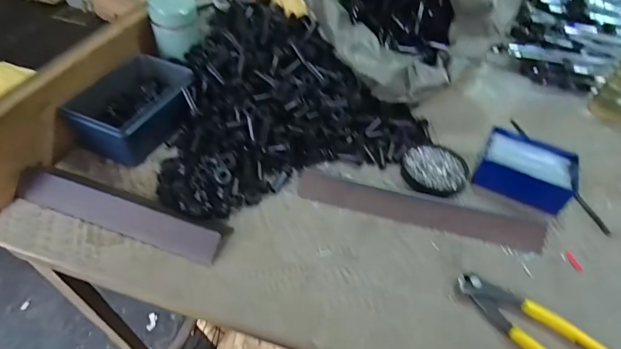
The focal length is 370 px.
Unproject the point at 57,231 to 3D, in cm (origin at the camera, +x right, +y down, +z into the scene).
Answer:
(-26.7, 6.0, 38.7)

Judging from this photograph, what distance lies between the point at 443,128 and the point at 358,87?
303mm

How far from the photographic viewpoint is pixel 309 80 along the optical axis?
1.612 ft

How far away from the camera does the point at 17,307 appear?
1147 mm

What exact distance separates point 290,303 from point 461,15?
48.1cm

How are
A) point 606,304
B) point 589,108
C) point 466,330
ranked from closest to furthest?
point 466,330, point 606,304, point 589,108

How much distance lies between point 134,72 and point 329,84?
11.24 inches

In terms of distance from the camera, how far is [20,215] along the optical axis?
408 mm

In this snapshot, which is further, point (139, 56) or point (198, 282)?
point (139, 56)

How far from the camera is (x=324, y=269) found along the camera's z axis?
14.95 inches

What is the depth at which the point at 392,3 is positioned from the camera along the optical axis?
61.3cm

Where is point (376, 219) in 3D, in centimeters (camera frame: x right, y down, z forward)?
(7.6, 5.2, 42.2)

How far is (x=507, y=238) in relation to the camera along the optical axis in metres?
0.423

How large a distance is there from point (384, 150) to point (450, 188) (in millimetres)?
98

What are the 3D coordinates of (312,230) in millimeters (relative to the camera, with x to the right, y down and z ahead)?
(2, 62, 410)

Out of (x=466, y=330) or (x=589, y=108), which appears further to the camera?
(x=589, y=108)

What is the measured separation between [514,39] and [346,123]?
21.07 inches

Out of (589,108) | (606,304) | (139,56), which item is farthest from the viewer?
(589,108)

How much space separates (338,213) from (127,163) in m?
0.268

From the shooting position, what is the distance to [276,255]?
38.4 cm

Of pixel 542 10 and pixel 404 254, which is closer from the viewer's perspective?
pixel 404 254

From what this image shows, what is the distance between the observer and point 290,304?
0.353m

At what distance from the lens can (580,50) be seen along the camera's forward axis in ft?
2.176
